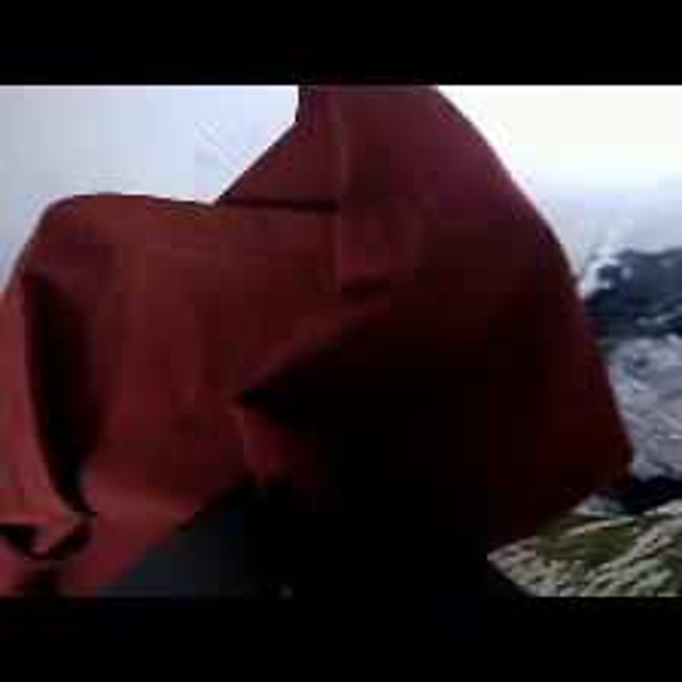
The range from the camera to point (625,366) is 19 centimetres.
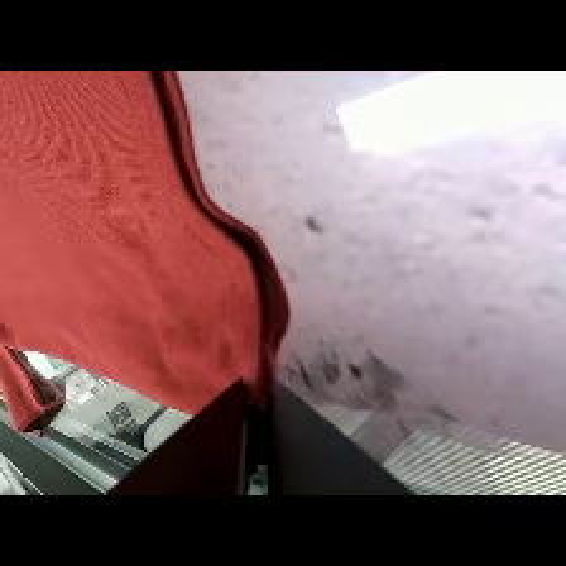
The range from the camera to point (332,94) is 11 centimetres.
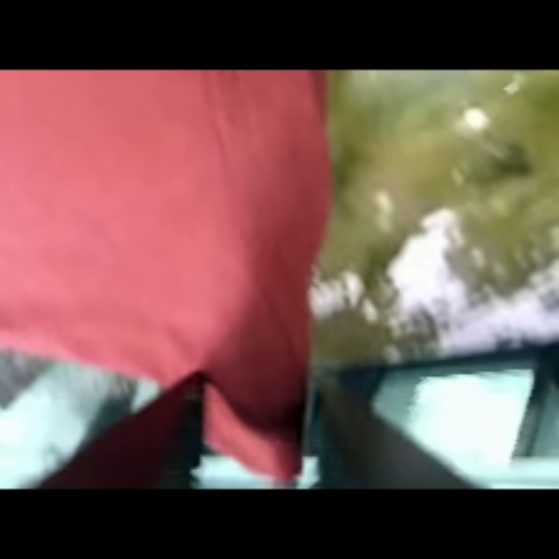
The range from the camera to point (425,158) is 12 centimetres.
